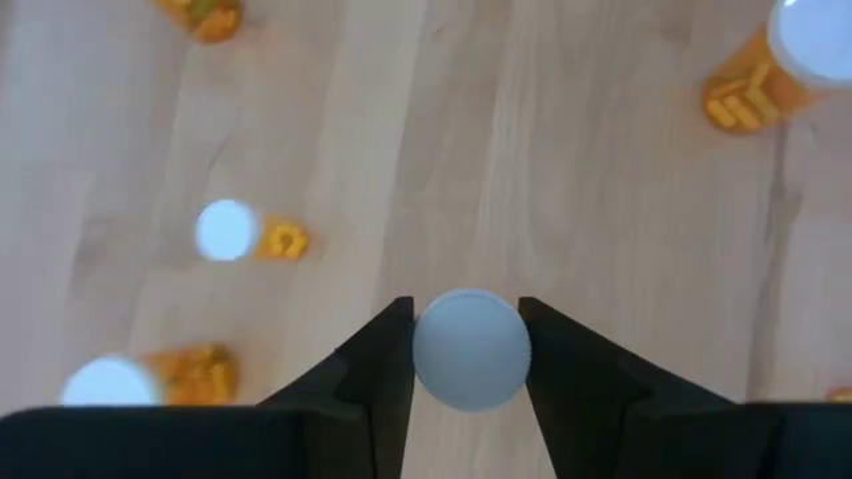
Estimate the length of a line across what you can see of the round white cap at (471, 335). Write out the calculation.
Real span ≈ 2.6 cm
Opposite edges: (471, 289), (471, 410)
Span in the image = 410 - 289 = 121 px
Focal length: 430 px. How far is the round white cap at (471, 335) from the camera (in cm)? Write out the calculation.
Distance from the camera = focal length × real span / span in the image = 430 × 2.6 / 121 = 9.2 cm
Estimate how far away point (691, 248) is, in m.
0.211
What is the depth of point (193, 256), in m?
0.248
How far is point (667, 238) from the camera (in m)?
0.213
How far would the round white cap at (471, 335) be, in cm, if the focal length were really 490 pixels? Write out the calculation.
Distance from the camera = focal length × real span / span in the image = 490 × 2.6 / 121 = 10.5 cm
